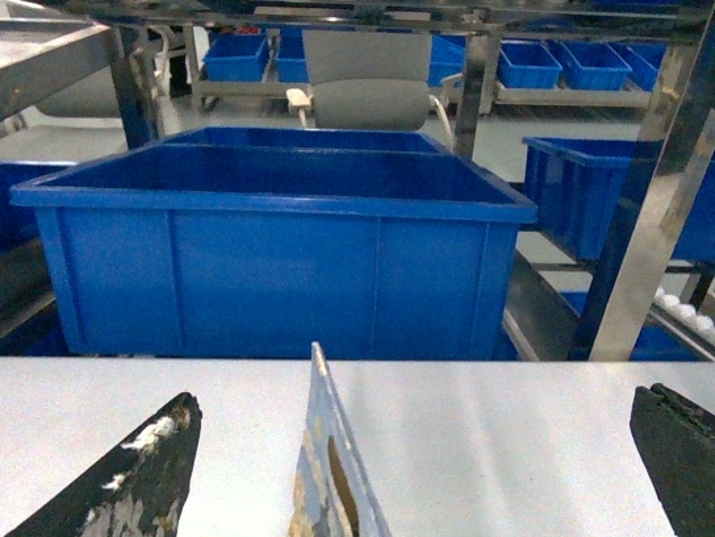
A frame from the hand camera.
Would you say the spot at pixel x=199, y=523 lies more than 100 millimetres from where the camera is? yes
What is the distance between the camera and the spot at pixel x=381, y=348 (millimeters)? Maybe 541 millimetres.
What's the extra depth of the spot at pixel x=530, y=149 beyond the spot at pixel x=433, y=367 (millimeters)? By about 667 millimetres.
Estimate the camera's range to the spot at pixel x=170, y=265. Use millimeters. I'd estimate 502 millimetres.
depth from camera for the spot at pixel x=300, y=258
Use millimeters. It's about 502 millimetres away.
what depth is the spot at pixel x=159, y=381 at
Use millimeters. The depth is 443 millimetres.
